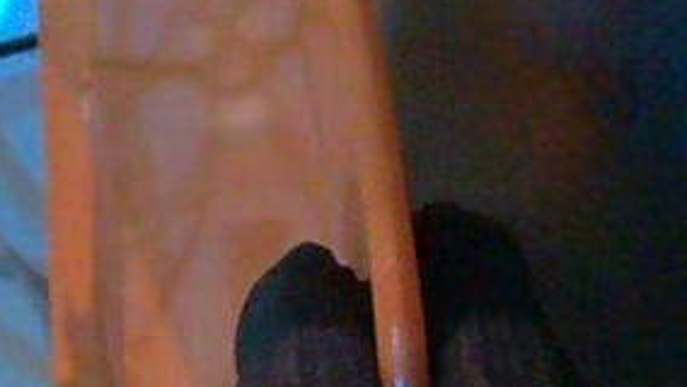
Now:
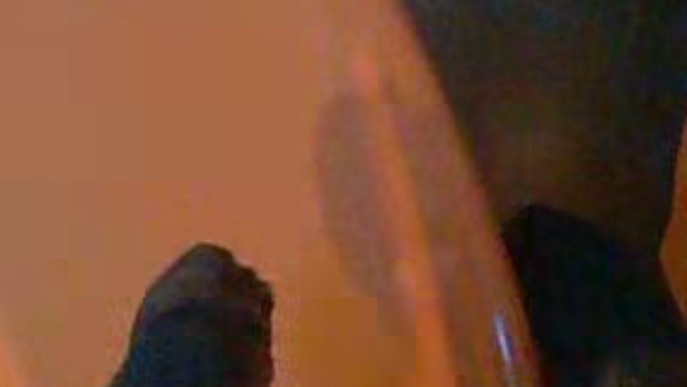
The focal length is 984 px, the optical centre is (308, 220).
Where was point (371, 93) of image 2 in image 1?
moved
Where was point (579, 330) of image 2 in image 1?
on the gripper
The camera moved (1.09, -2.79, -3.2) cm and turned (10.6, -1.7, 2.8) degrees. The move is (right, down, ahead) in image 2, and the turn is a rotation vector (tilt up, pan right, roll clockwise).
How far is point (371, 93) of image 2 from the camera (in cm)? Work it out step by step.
Match in image 1: it moved, so can't triangulate
Estimated depth ≈ 8.6 cm
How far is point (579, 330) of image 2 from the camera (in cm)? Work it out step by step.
Match in image 1: it moves with the camera, so can't triangulate
Estimated depth ≈ 7.4 cm
